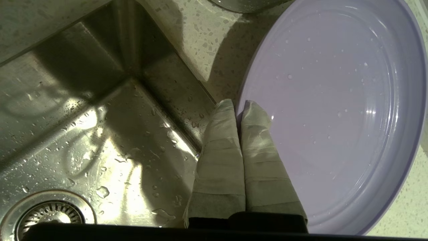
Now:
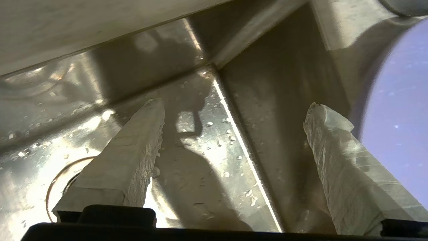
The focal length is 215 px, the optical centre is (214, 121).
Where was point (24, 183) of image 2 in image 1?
out of view
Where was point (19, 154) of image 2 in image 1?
out of view
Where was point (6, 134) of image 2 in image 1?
out of view
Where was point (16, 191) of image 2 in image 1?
out of view
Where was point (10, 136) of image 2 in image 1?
out of view
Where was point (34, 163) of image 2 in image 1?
out of view
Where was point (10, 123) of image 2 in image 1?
out of view
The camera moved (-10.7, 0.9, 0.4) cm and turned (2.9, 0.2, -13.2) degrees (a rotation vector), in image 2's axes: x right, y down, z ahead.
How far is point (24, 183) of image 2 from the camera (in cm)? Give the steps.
In image 1: out of view, so can't triangulate
Estimated depth ≈ 28.0 cm
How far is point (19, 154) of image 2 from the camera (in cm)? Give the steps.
In image 1: out of view, so can't triangulate
Estimated depth ≈ 27.9 cm
